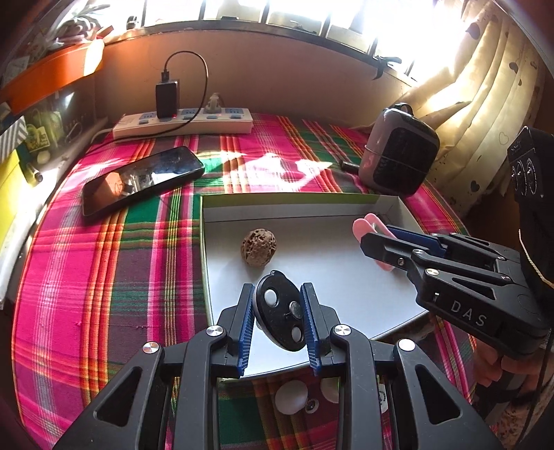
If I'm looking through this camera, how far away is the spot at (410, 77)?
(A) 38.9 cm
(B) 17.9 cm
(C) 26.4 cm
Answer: A
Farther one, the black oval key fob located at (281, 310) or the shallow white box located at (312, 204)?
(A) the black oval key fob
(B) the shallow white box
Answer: B
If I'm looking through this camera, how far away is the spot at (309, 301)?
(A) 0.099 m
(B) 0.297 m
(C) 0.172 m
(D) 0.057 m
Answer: A
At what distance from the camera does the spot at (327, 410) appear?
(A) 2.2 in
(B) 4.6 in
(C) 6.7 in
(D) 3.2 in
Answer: B
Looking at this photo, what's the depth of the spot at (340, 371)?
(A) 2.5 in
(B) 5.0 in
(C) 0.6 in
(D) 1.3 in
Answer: A
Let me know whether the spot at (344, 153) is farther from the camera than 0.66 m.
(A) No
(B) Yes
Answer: A
